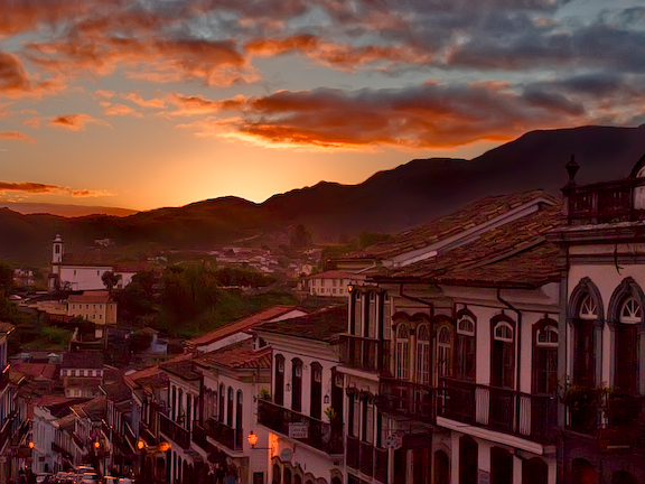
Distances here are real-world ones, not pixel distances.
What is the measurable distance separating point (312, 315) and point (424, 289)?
12700 millimetres

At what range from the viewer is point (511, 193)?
111ft

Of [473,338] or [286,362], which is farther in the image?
[286,362]

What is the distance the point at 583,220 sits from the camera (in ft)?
69.9

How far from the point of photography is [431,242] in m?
31.5

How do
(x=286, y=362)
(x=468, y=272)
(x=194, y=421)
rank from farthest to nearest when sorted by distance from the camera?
(x=194, y=421) > (x=286, y=362) > (x=468, y=272)

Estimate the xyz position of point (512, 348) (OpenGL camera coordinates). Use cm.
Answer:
(408, -230, -2393)

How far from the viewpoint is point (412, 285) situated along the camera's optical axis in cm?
2764

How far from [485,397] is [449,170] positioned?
39.1 metres

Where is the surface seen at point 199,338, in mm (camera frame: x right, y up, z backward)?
(-6572, -5193, -59887)

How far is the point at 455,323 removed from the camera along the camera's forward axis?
26253 millimetres

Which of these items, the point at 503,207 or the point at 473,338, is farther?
the point at 503,207

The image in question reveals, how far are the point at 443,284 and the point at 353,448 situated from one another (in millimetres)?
8754

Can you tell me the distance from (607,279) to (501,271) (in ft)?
13.1

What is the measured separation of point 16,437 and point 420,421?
5867cm

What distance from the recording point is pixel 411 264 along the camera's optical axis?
29483mm

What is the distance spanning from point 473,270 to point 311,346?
1128 centimetres

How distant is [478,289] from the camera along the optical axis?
24825 mm

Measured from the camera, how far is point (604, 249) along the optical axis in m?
20.7

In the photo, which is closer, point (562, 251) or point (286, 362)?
point (562, 251)

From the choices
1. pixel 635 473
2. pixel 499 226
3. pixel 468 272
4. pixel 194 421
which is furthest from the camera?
pixel 194 421

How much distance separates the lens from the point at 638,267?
64.8 feet

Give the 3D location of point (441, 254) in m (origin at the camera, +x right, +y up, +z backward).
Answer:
(3.16, -0.34, -29.53)
